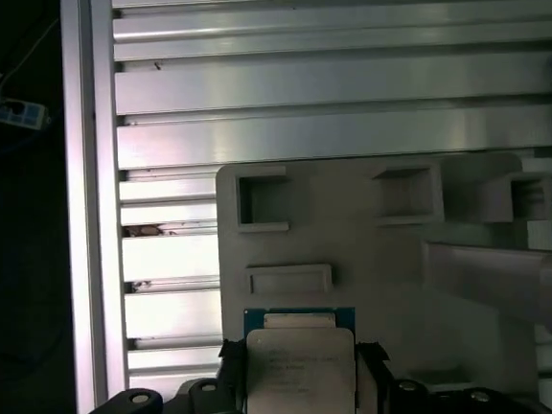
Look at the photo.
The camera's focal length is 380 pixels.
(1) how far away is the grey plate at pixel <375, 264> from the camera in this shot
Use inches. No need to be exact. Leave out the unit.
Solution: 10
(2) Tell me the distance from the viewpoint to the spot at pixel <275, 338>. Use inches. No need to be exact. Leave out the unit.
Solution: 6
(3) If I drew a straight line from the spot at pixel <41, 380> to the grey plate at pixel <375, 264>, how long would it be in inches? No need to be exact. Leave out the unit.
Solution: 47
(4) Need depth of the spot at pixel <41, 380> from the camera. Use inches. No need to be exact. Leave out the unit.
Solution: 42
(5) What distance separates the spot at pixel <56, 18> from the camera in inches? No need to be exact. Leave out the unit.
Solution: 44
